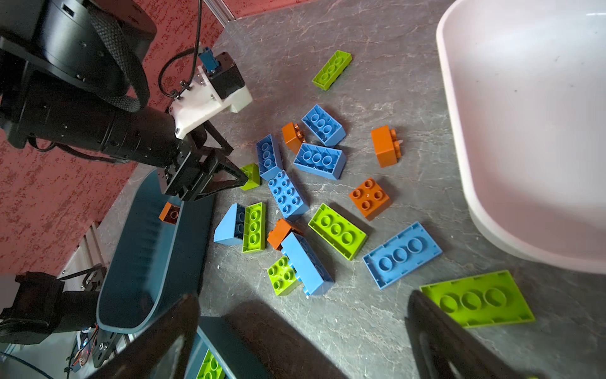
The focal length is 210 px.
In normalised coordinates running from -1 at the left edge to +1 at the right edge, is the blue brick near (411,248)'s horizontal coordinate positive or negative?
Positive

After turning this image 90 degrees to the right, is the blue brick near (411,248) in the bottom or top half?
Bottom

